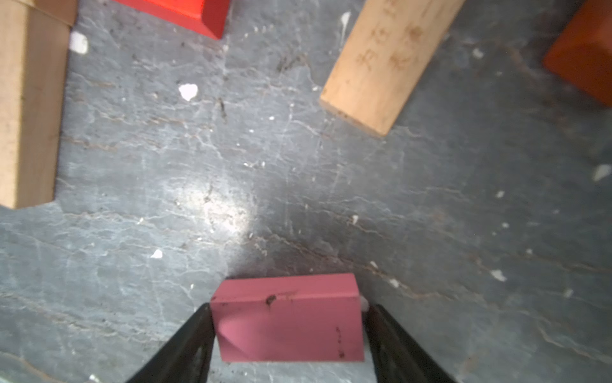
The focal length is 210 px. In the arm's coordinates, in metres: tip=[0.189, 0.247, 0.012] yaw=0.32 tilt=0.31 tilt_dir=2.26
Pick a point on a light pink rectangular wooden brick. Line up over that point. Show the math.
Light pink rectangular wooden brick: pixel (287, 328)
Where the gripper would land: (296, 314)
Gap right in the picture ≈ -0.002 m
Gap up in the picture ≈ 0.003 m
Picture right, in the arm's axes = (cos(yaw), sin(yaw)) = (cos(0.32), sin(0.32)) = (0.949, 0.315)
Picture up, in the arm's axes = (-sin(yaw), cos(yaw)) = (-0.315, 0.949)
Move = gap right · picture right + gap up · picture up = -0.002 · (0.949, 0.315) + 0.003 · (-0.315, 0.949) = (-0.003, 0.002) m
Target = tip + move = (0.189, 0.247) + (-0.003, 0.002) = (0.186, 0.249) m
Length of the move = √((-0.003)² + 0.002²) = 0.004 m
Already lined up (within 0.02 m)? 0.004 < 0.02, so yes
